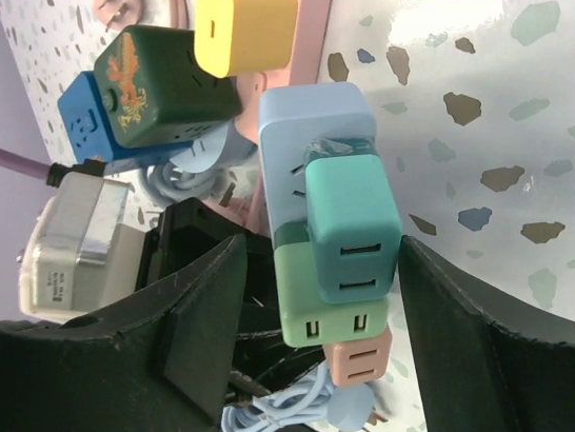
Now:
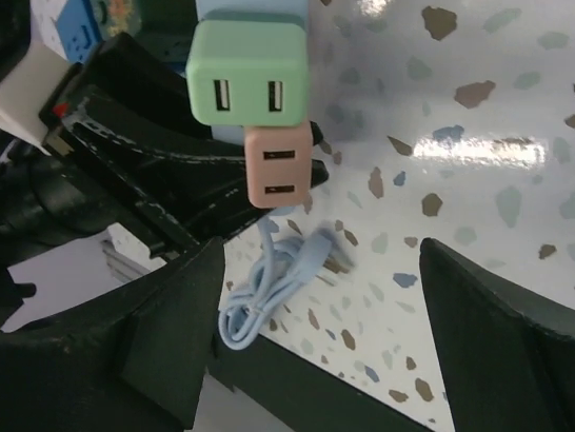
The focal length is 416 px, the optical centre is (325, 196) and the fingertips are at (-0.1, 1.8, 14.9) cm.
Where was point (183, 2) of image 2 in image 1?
[197, 90]
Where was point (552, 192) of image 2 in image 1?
out of view
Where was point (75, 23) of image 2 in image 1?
[80, 107]
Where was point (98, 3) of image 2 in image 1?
[107, 91]
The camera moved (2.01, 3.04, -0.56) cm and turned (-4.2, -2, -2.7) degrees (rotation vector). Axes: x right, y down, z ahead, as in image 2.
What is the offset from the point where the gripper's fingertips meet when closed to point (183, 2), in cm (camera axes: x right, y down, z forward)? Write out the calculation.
Same point in image 1: (197, 90)
Lens distortion: small
Corrected for the turn = (197, 90) rotated by (4.2, 2, 2.7) degrees = (216, 52)
Shift in y = 52 - 2 = 50 px
Pixels from centre = 52 - 196 = -144 px
Depth = (focal length * move down - pixels from centre * move ahead) / shift = (416 * 3.04 - (-144) * (-0.56)) / 50 = (1264.64 - 80.64) / 50 = 1184 / 50 = 23.7 cm
Right of the camera = (x - centre x) * depth / focal length = (183 - 325) * 23.7 / 416 = -8.1 cm
Down from the camera = (y - centre y) * depth / focal length = (2 - 196) * 23.7 / 416 = -11.1 cm
From the fingertips = (right, down, depth) - fingertips = (-8.1, -11.1, 23.7) - (-0.1, 1.8, 14.9) = (-8.0, -12.9, 8.8) cm
Between the fingers? no
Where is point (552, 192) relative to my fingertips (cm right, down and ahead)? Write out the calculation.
Same point in image 1: out of view, so can't triangulate
Estimated depth ~ 18.9 cm
Right of the camera = (x - centre x) * depth / focal length = (552 - 325) * 18.9 / 416 = 10.3 cm
Down from the camera = (y - centre y) * depth / focal length = (192 - 196) * 18.9 / 416 = -0.2 cm
From the fingertips = (right, down, depth) - fingertips = (10.3, -0.2, 18.9) - (-0.1, 1.8, 14.9) = (10.4, -2.0, 4.0) cm
Between the fingers? no
